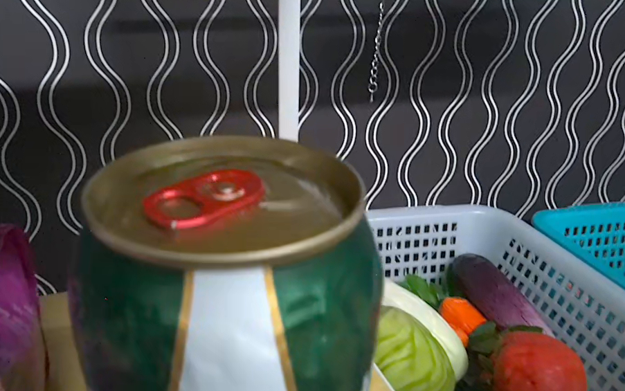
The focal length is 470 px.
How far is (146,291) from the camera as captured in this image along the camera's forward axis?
70 millimetres

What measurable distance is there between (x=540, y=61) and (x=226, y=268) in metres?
0.53

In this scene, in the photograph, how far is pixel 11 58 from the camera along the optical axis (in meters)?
0.33

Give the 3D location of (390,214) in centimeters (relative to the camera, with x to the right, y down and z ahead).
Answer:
(7.6, 1.9, 49.3)

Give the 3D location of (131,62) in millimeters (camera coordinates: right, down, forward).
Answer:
(-144, -97, 362)

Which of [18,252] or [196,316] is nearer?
[196,316]

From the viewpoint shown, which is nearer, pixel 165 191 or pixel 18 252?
pixel 165 191

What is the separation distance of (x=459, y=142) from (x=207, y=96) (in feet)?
0.89

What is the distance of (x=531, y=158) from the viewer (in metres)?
0.56

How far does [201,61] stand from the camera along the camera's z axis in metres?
0.38

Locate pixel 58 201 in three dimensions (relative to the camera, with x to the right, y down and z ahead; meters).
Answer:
(-0.215, 0.005, 0.369)

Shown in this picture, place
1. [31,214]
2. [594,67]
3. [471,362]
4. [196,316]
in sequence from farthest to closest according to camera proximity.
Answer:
[594,67], [471,362], [31,214], [196,316]

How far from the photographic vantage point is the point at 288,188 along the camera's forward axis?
9.3 cm

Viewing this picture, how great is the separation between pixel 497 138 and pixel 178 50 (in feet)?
1.14

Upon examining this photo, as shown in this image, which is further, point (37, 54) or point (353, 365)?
point (37, 54)

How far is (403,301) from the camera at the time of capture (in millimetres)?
409

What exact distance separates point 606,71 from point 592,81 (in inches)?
0.78

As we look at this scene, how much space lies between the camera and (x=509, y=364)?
0.35m

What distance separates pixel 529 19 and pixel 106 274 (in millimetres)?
516

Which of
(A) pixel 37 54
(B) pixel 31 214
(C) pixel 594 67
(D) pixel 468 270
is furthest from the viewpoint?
(C) pixel 594 67

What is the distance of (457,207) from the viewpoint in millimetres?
518

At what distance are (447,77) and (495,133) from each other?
9.3 cm

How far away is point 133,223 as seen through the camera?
78 millimetres
